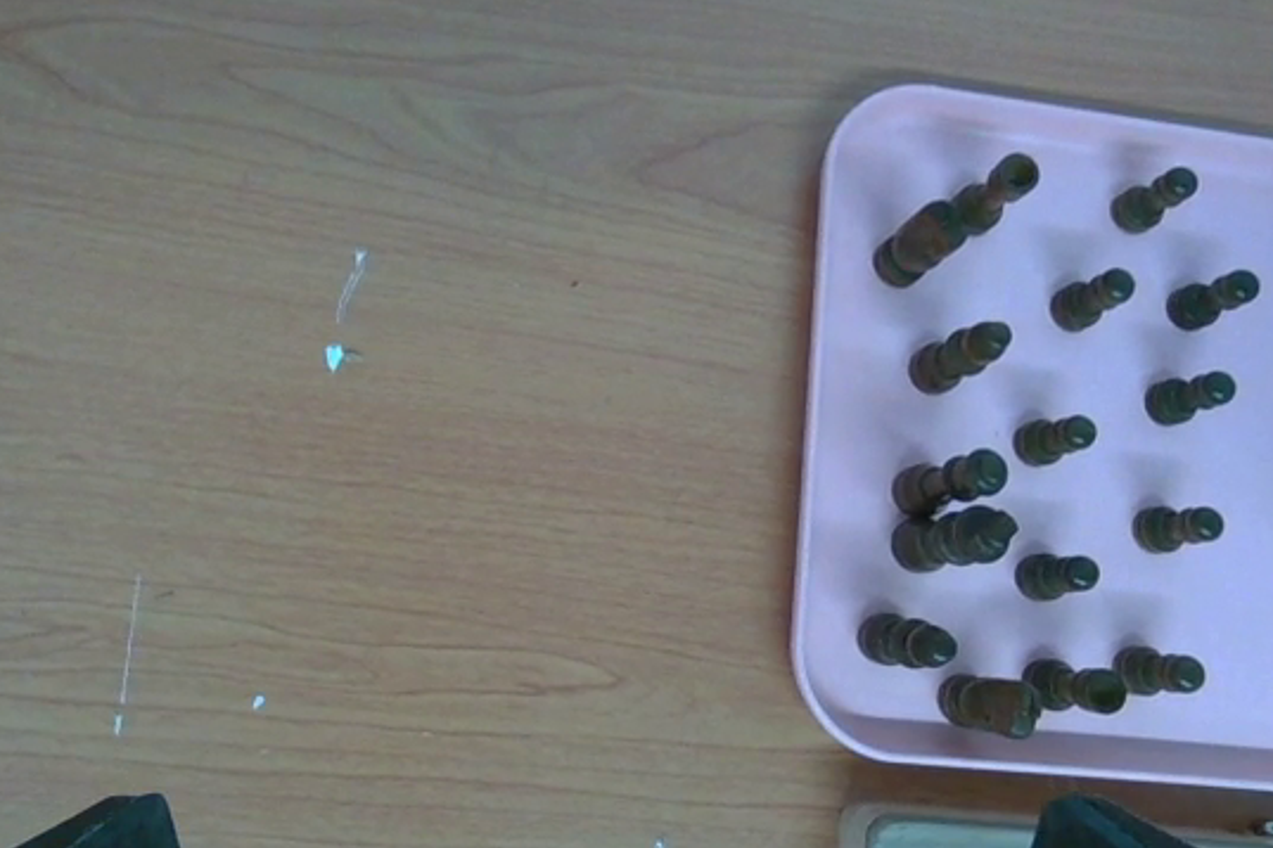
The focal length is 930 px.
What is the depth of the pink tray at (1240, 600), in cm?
31.0
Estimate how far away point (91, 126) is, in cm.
28.4
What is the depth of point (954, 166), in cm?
31.2
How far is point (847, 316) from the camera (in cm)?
30.3
